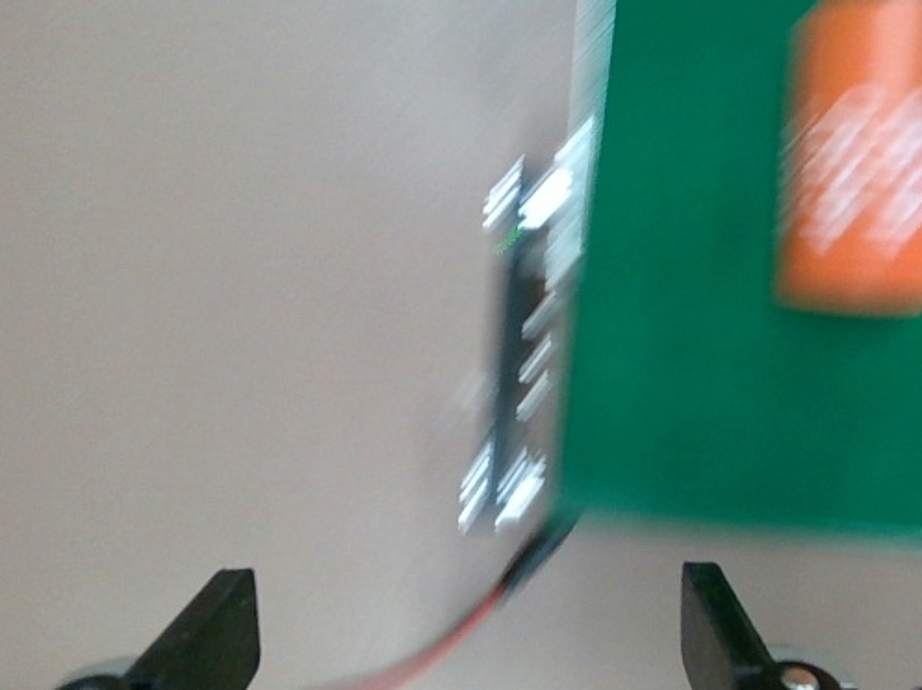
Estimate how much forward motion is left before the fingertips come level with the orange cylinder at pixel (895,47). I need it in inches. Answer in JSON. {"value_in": 2.0}
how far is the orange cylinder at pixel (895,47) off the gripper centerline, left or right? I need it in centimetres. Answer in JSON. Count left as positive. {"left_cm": -11.7}
